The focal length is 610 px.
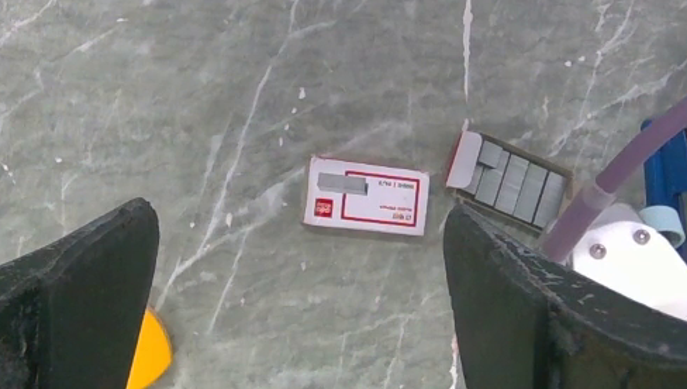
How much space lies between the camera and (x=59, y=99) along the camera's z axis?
320 millimetres

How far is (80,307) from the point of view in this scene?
4.09 inches

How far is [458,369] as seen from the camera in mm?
365

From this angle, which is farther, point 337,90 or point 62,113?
point 337,90

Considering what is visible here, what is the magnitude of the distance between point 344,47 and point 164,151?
0.12m

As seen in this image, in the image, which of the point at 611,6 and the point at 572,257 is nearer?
the point at 572,257

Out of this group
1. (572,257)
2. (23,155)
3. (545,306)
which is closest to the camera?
(545,306)

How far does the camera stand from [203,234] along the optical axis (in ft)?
1.10

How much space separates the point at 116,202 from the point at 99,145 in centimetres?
3.2

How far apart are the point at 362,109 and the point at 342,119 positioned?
13 millimetres

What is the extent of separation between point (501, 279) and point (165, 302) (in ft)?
0.86

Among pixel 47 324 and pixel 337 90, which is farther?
pixel 337 90

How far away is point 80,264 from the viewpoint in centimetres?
10.3

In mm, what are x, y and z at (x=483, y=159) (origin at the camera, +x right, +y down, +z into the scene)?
(82, -21, 361)

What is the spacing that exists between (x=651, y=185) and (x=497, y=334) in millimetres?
333

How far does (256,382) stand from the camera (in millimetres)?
339

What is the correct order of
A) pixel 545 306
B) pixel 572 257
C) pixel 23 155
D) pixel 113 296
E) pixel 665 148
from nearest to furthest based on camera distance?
pixel 545 306 → pixel 113 296 → pixel 572 257 → pixel 23 155 → pixel 665 148

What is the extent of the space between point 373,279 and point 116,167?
0.16 metres

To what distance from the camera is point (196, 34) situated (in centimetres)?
33.7

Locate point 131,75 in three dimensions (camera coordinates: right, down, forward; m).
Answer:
(-0.118, -0.066, 0.329)

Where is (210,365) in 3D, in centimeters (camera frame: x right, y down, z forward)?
(-7.2, 9.2, 33.4)

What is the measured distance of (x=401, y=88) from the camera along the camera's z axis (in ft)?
1.19

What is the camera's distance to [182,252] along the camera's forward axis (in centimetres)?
33.2
